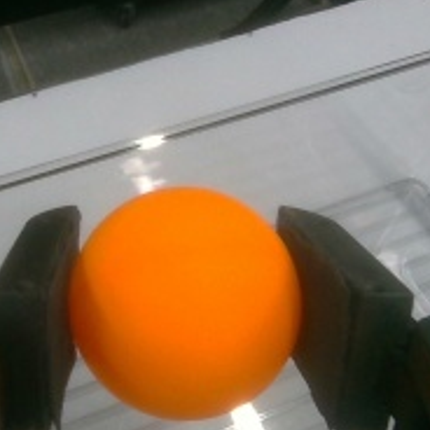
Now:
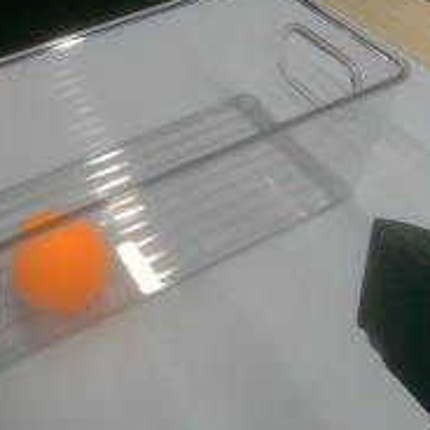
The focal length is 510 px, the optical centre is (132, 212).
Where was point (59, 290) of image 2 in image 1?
out of view
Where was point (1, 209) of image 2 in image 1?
hidden
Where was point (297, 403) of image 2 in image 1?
out of view
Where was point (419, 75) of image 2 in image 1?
out of view
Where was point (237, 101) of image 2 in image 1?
[400, 188]
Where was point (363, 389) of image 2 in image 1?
out of view
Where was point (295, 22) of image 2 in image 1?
out of view
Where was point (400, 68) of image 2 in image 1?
out of view
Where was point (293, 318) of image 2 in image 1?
out of view
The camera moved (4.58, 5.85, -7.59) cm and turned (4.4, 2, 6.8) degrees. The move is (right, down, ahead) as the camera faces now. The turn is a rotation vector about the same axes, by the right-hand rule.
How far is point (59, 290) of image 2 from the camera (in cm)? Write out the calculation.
In image 1: out of view, so can't triangulate
Depth ~ 19.5 cm
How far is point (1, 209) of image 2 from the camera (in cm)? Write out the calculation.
In image 1: hidden, so can't triangulate
Depth ~ 26.0 cm
